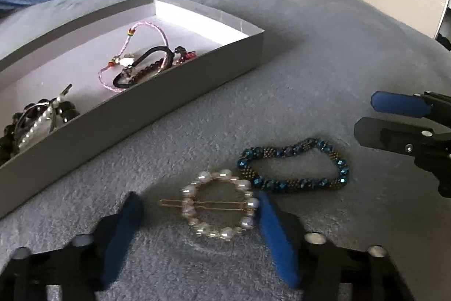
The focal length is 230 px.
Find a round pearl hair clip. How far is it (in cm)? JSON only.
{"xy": [200, 228], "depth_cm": 10.4}
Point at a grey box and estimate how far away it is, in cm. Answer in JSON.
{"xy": [98, 128], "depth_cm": 12.3}
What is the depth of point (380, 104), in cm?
15.3
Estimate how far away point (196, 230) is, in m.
0.10
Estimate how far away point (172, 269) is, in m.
0.09
